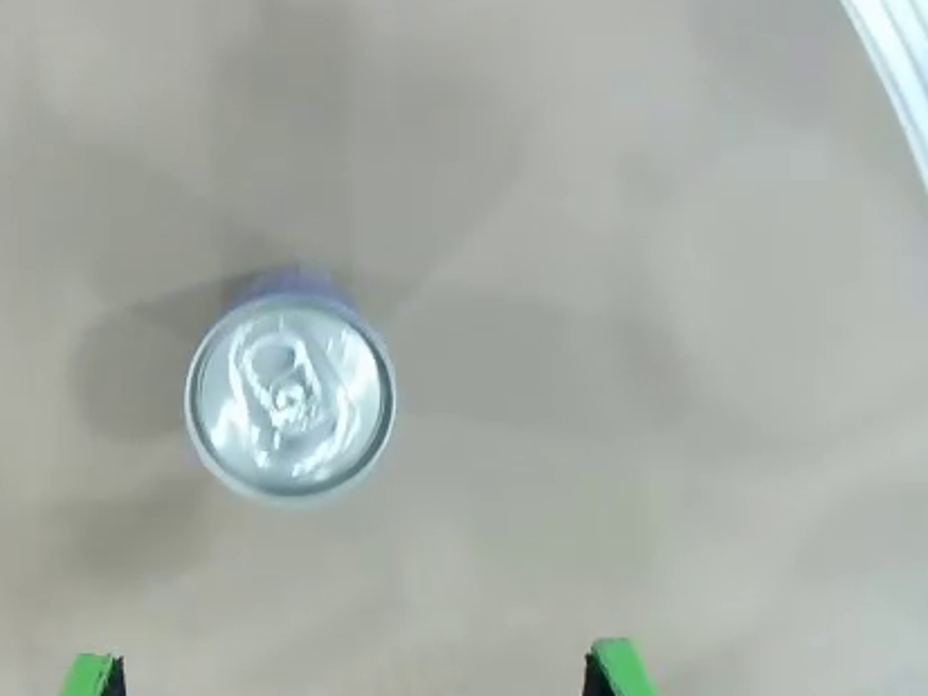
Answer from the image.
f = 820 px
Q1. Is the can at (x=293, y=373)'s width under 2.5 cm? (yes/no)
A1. no

